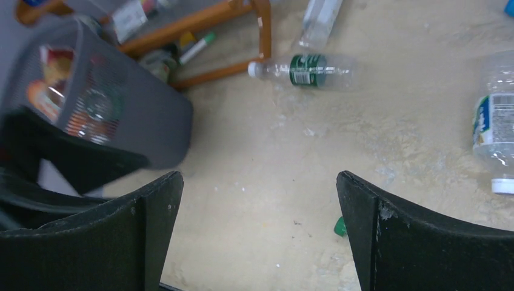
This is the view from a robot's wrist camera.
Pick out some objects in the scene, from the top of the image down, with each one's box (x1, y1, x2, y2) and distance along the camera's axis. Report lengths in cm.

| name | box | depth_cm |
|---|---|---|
| brown wooden frame | [16, 0, 272, 90] | 50.3 |
| clear plastic bottle | [298, 0, 342, 50] | 50.7 |
| gray mesh trash bin | [0, 18, 193, 169] | 40.5 |
| green marker | [179, 32, 216, 65] | 69.3 |
| clear plastic bottle | [473, 51, 514, 195] | 34.1 |
| clear plastic bottle | [248, 54, 357, 90] | 48.1 |

